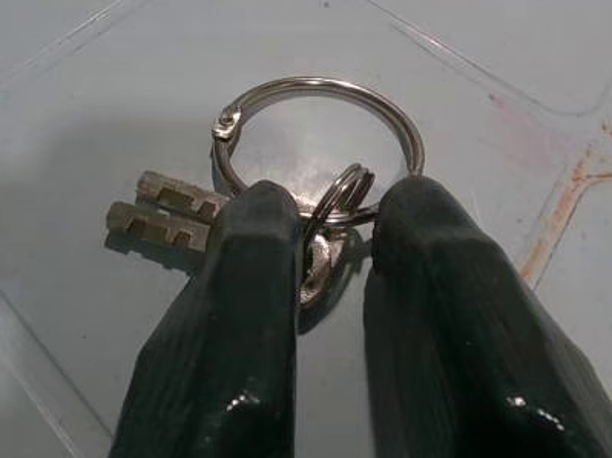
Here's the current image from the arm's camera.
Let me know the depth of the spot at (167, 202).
In camera coordinates, the spot at (167, 202) has a depth of 0.108 metres.

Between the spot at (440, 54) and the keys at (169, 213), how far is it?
The actual distance between the keys at (169, 213) and the spot at (440, 54) is close to 0.075 metres.

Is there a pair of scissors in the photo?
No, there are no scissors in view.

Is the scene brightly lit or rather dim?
The scene is rather dim, with muted, greyish light.

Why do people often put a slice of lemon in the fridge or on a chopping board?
Lemon helps to reduce unpleasant smells.

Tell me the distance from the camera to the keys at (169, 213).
The keys at (169, 213) have a depth from the camera of 0.109 metres.

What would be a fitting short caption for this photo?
Gripper reaching for a bunch of keys

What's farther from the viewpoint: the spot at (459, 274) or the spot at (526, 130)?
Comparing how far the spot at (459, 274) and the spot at (526, 130) are from the camera, the farther is the spot at (526, 130).

